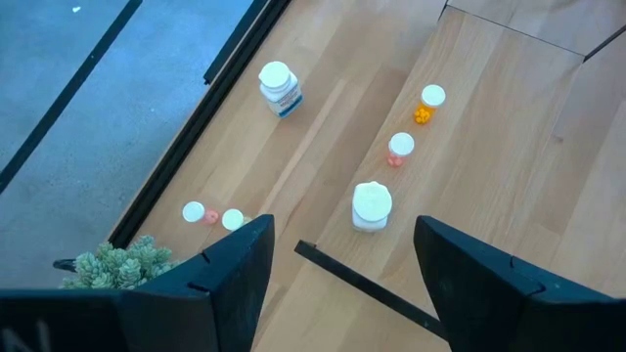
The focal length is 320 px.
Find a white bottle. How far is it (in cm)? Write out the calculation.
Location: (281, 92)
Opposite edges: (265, 96), (296, 79)
Span in the image = √((296 − 265)² + (96 − 79)²) = 35 px
Actual span ≈ 5.0 cm
Distance = focal length × actual span ÷ span in the image = 320 × 5.0 ÷ 35 = 45.7 cm
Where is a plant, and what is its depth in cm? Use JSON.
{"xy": [115, 268], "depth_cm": 34.0}
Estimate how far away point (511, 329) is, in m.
0.06
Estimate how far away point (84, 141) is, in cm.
148.0
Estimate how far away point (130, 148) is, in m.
1.44
